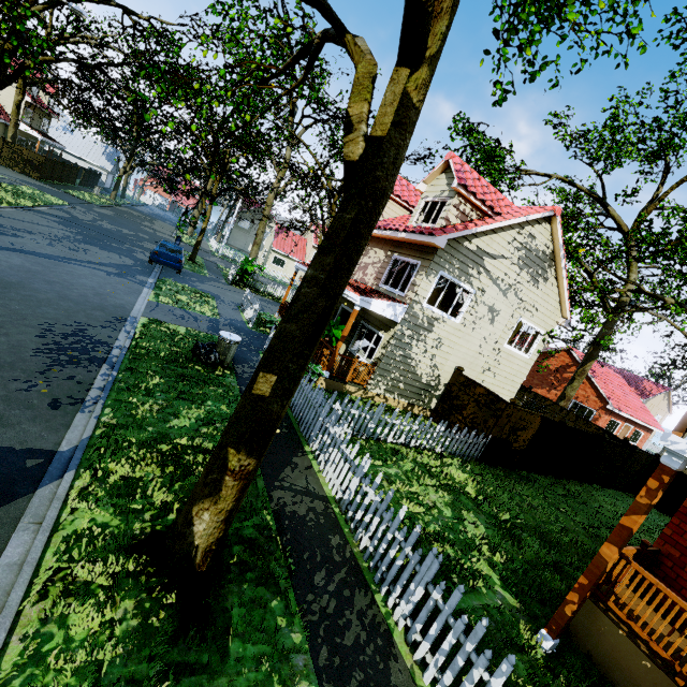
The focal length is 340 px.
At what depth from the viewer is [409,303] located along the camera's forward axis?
40.5 ft

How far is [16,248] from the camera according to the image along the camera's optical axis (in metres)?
12.1

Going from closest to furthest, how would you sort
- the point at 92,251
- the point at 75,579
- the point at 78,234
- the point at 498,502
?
1. the point at 75,579
2. the point at 498,502
3. the point at 92,251
4. the point at 78,234

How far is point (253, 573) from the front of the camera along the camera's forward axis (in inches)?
175

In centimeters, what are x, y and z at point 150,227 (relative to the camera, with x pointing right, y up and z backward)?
(-2072, 1252, -3694)

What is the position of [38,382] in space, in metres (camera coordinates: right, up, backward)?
(-5.46, -0.70, -6.14)

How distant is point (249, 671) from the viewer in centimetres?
344

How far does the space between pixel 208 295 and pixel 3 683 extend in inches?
657

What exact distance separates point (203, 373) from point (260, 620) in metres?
6.52

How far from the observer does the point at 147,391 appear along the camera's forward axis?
718 cm

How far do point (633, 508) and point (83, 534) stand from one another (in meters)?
7.27

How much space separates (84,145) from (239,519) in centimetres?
6873

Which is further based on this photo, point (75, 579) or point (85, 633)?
point (75, 579)

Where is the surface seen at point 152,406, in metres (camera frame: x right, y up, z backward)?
(-3.86, -1.27, -6.96)

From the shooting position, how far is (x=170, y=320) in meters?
12.1

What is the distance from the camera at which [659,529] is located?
1416 cm

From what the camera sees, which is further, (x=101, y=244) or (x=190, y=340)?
(x=101, y=244)

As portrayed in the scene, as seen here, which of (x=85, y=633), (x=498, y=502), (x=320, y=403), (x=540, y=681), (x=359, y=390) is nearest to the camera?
(x=85, y=633)

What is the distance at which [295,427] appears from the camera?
8.66 metres

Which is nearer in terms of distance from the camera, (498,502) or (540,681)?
(540,681)

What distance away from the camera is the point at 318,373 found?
1143cm

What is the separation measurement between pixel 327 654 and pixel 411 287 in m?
10.6

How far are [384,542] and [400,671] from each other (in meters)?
1.45
